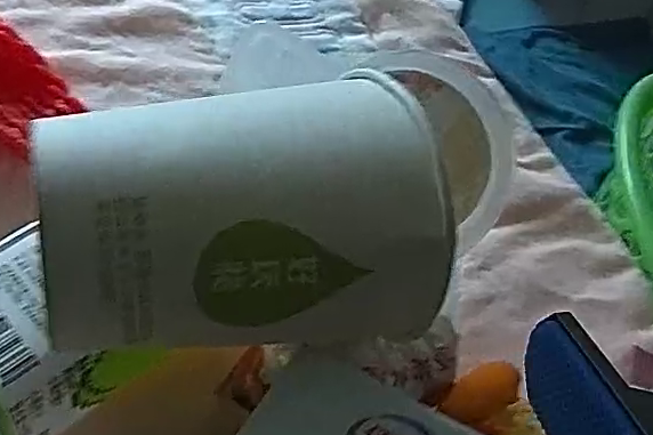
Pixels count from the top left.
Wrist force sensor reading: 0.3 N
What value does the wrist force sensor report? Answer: 0.3 N
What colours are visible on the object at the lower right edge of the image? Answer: Dark blue and black
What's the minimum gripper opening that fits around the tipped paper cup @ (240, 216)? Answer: ~55 mm
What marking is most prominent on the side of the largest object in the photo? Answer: A green teardrop shape containing pale characters
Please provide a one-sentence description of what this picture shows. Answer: A white paper cup lies on its side among assorted items on a pale pink cloth, with red, blue and green objects around the edges.
